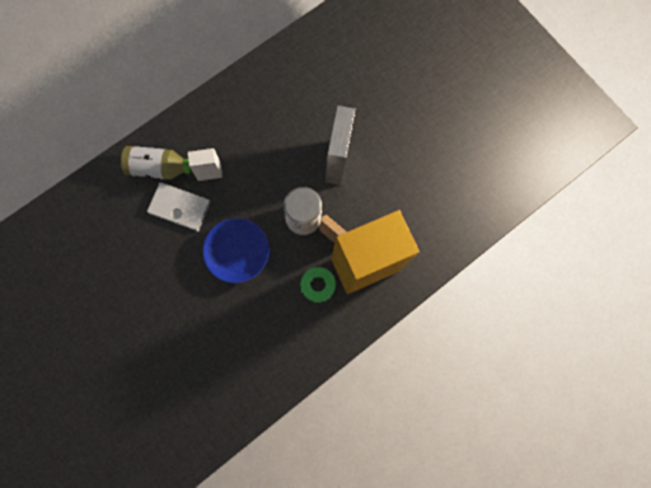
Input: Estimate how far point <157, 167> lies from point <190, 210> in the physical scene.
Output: About 0.110 meters.
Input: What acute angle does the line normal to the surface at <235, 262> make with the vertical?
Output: About 0 deg.
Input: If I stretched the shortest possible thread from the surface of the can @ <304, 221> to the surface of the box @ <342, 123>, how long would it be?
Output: About 0.056 meters.
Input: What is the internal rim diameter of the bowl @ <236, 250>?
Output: About 0.130 meters.
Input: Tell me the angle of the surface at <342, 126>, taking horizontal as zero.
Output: About 0 deg.
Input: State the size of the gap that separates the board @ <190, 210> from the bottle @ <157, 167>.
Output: About 0.009 meters.
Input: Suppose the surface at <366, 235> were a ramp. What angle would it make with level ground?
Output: About 0 deg.
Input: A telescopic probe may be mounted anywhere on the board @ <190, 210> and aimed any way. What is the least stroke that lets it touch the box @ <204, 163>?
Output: About 0.035 meters.
